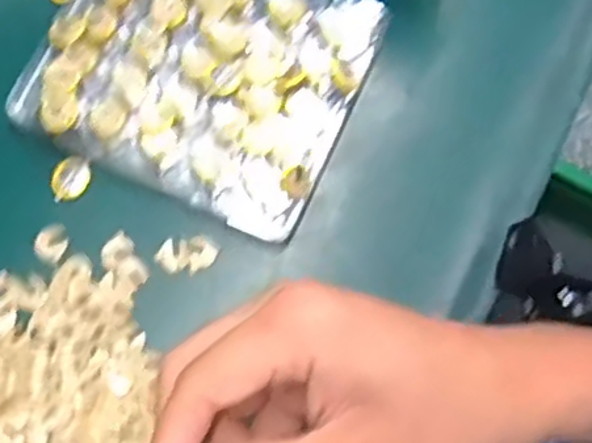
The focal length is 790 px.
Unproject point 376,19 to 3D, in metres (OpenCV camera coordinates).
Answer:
(0.043, -0.113, 0.456)

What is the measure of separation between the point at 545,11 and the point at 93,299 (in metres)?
0.322

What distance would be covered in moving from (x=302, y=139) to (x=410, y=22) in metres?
0.121

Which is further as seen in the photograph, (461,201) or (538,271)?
(461,201)

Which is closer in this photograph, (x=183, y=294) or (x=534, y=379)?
(x=534, y=379)

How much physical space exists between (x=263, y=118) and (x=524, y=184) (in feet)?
0.493

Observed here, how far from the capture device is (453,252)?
44.9 centimetres

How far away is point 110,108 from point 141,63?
32mm

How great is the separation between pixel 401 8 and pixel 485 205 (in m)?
0.138

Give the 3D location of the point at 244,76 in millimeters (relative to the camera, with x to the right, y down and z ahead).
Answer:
(-29, -79, 436)

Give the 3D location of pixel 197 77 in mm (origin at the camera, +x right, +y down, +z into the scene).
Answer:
(-56, -80, 440)

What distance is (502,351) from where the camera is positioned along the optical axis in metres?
0.302

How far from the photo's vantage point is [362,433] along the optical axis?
270mm

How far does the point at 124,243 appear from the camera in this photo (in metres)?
0.430

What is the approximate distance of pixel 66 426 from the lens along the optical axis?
393mm

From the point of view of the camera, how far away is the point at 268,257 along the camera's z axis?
0.440m

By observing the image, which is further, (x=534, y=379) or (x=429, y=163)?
(x=429, y=163)

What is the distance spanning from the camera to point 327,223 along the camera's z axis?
17.65 inches

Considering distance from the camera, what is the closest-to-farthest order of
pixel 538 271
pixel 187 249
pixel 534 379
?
1. pixel 534 379
2. pixel 538 271
3. pixel 187 249

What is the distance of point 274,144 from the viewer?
1.420ft

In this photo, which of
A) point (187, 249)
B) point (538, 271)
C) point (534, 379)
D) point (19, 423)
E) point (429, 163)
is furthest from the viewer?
point (429, 163)

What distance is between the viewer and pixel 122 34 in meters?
0.450

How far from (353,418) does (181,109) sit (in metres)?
0.224
